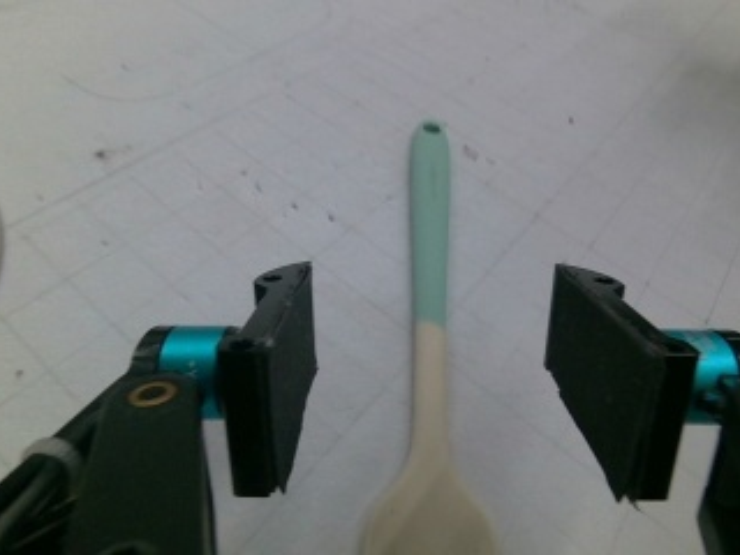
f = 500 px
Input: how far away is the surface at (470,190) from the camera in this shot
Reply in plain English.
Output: 204 mm from the camera.
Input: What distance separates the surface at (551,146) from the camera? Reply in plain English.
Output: I'd estimate 229 mm.
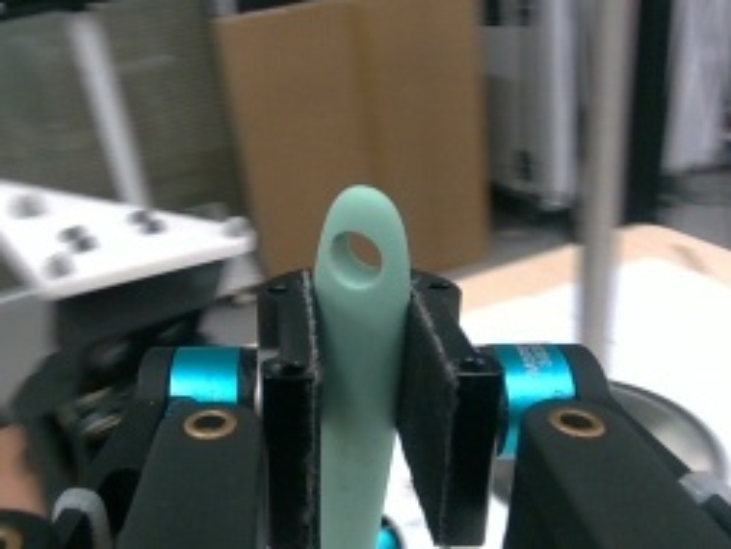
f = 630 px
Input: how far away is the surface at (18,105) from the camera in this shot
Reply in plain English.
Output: 2089 mm from the camera.
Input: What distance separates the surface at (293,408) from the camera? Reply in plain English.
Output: I'd estimate 79 mm.
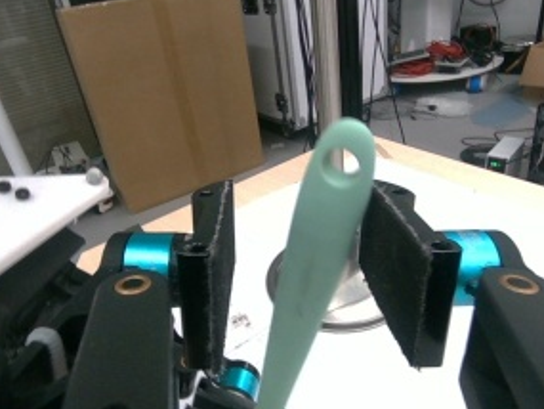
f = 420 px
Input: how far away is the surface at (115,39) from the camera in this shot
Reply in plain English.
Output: 1480 mm from the camera.
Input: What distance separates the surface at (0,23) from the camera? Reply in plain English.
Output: I'd estimate 1888 mm.
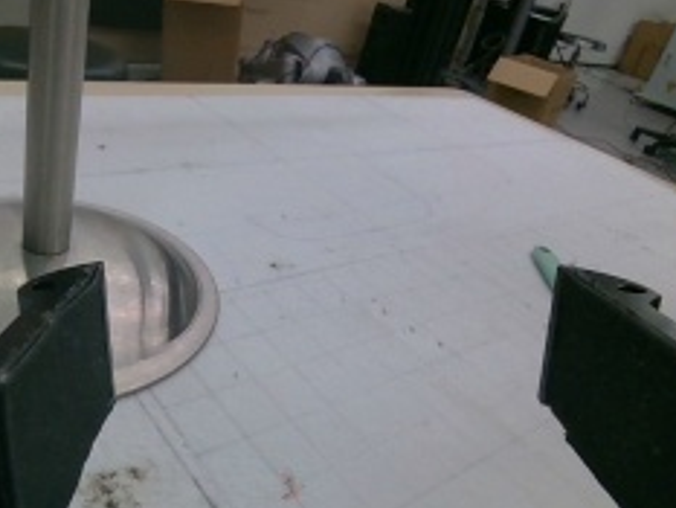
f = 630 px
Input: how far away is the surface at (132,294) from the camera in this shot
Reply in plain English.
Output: 259 mm from the camera.
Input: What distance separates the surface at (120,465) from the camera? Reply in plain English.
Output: I'd estimate 189 mm.
